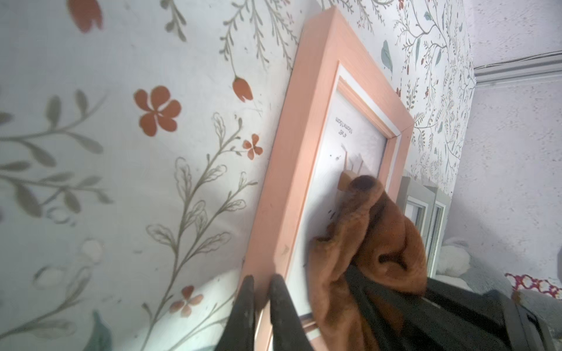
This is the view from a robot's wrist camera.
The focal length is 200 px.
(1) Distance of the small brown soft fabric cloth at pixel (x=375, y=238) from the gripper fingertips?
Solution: 3.0 in
